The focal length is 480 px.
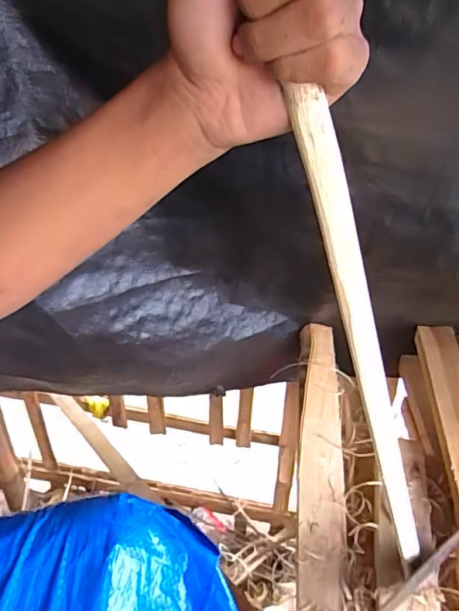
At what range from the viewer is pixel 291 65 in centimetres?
19.1

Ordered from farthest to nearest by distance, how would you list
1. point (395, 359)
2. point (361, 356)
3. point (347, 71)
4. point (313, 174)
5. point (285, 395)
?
point (285, 395)
point (395, 359)
point (361, 356)
point (313, 174)
point (347, 71)

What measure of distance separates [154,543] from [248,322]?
348 millimetres

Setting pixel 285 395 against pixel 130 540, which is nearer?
pixel 130 540

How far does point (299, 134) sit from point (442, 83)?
0.600ft

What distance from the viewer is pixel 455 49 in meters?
0.319

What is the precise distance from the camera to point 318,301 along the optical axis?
2.082 ft

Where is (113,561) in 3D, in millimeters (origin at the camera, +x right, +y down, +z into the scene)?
(-85, 186, 366)

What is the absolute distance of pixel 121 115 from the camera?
0.773ft

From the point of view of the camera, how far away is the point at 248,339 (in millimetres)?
698

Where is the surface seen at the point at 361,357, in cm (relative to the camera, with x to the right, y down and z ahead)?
(8.2, 3.1, 30.5)

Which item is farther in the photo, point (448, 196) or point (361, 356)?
point (448, 196)

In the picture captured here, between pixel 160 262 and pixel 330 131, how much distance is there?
1.306 ft

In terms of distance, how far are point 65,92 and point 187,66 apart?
302 millimetres

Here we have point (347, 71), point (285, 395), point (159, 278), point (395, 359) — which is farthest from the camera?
point (285, 395)

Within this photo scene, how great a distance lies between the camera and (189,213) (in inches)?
21.22

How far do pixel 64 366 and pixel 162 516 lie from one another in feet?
0.908

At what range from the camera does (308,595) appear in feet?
1.476

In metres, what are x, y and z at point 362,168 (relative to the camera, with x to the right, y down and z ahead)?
(0.112, -0.116, 0.401)

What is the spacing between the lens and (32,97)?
0.445 metres

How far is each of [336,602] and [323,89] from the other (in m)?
0.429

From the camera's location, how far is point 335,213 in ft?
0.808

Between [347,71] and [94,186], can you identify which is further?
[94,186]
